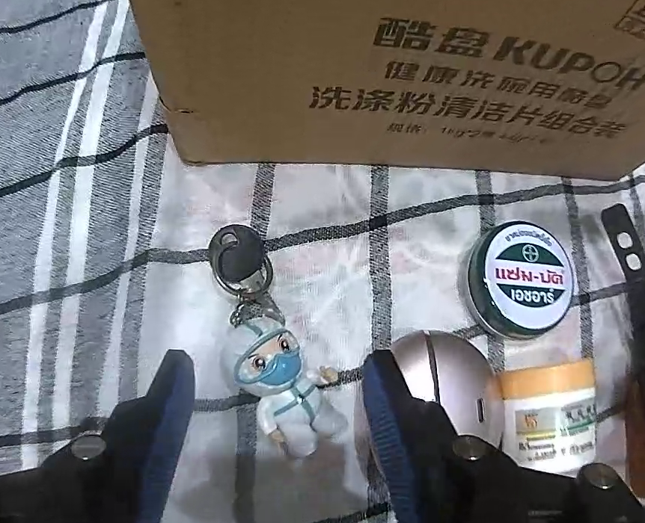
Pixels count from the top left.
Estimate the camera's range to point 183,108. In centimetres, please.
Approx. 14.6 cm.
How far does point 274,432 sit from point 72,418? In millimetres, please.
Approx. 80 mm.
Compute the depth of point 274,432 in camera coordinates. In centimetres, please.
Approx. 15.2 cm.
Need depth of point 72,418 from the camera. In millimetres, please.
Approx. 153 mm.
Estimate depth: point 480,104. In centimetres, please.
Approx. 14.9 cm.
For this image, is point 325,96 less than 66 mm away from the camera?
No.
